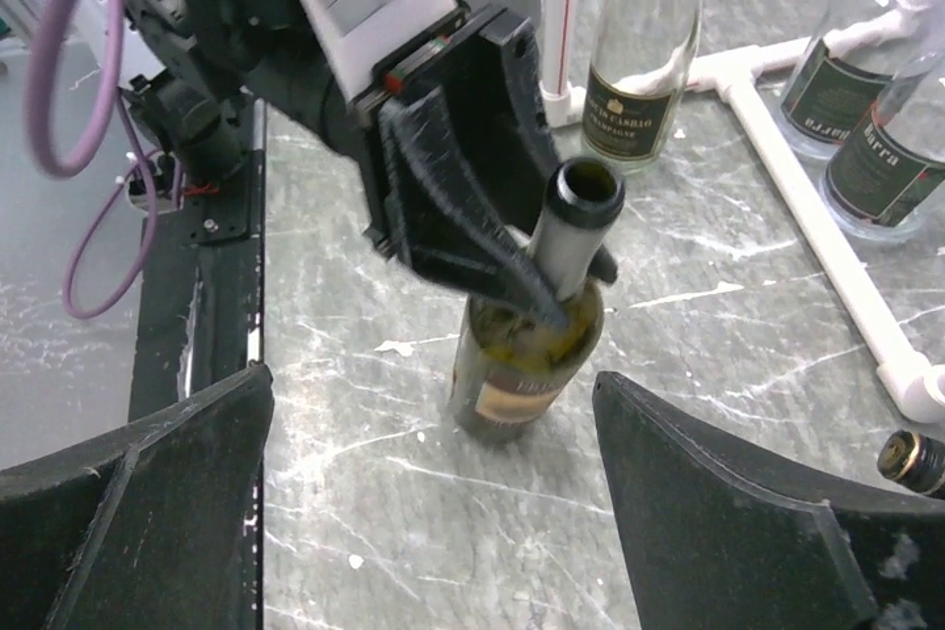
To crop the black cap at (586,190) out of the photo while keeping the dark green wine bottle at (520,357), which edge should you trim from: bottom or top? top
Is nudging the dark green wine bottle at (520,357) to the left in the camera frame the way to close the gap between it and the gripper? yes
